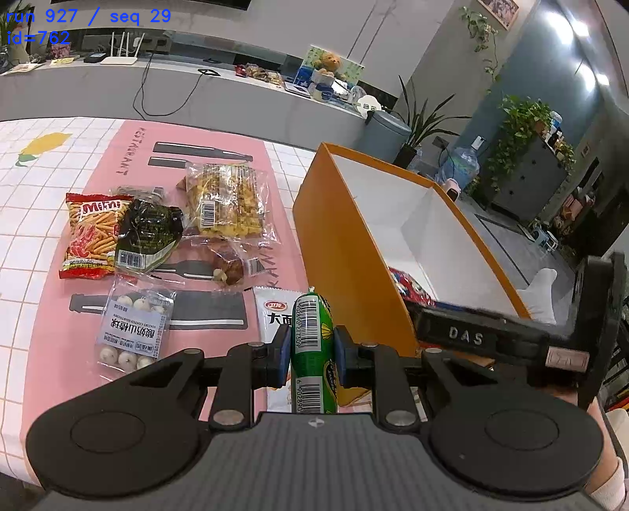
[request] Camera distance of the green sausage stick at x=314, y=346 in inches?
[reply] 5.0
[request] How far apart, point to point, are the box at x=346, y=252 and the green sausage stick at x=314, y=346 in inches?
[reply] 5.8
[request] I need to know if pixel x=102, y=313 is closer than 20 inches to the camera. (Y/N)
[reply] Y
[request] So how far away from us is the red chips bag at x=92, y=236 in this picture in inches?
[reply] 8.5
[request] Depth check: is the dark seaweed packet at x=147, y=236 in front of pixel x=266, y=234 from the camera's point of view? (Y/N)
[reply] Y
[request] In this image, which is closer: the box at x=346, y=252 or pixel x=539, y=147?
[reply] box at x=346, y=252
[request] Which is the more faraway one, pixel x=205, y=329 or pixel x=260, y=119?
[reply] pixel x=260, y=119
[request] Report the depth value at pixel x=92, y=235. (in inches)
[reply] 8.6
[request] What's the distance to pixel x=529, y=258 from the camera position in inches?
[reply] 87.2
